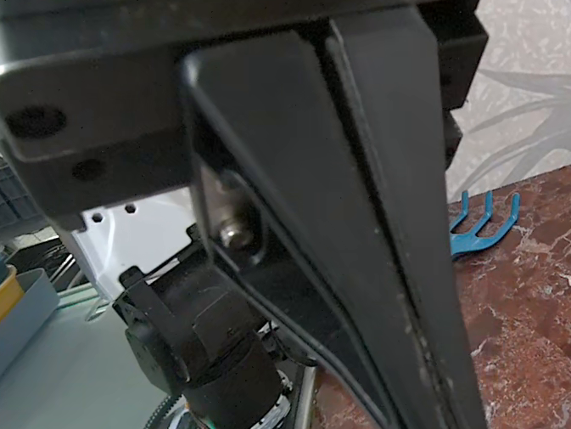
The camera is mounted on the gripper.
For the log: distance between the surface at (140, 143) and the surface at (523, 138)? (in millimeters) roughly 639 millimeters
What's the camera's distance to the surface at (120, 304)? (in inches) roughly 15.9 inches
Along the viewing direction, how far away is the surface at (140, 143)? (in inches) roughly 4.9 inches
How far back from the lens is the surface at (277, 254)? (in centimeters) roughly 13.6 centimeters
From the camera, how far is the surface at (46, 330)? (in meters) roughly 0.805 meters
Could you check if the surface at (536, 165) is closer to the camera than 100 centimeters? yes
